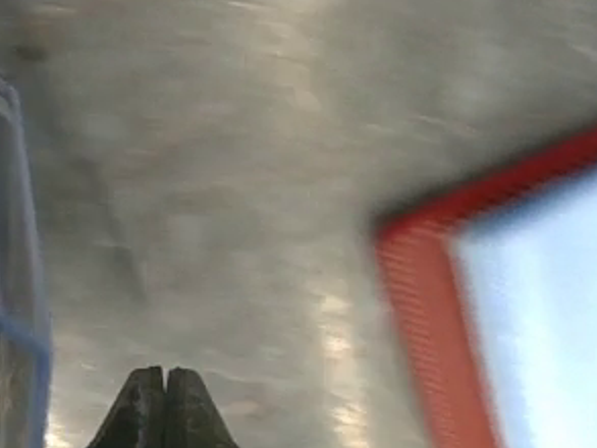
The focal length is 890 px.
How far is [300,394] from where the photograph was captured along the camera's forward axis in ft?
0.604

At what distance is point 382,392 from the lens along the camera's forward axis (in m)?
0.190

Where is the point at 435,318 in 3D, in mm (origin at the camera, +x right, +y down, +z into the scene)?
(26, 19, 175)

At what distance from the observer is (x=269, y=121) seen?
5.75 inches

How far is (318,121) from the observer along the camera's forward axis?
149 millimetres

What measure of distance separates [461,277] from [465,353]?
0.023 meters

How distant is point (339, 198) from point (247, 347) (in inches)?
1.41

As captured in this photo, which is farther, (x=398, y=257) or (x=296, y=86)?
(x=398, y=257)

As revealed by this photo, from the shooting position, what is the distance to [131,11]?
5.08 inches

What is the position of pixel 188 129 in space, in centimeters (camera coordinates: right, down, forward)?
(-1.8, -1.5, 14.3)

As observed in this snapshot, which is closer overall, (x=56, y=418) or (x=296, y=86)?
(x=296, y=86)

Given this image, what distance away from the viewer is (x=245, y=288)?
16.4 cm

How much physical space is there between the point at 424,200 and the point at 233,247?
36 millimetres

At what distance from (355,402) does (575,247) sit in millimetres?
57

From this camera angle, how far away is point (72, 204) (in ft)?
0.472

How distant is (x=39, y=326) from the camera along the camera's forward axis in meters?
0.145

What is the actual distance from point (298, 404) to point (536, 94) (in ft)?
0.252

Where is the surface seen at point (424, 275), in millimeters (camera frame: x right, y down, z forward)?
(23, 10, 167)

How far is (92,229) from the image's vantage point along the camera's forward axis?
14.7 cm

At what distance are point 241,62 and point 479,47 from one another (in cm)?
4.0
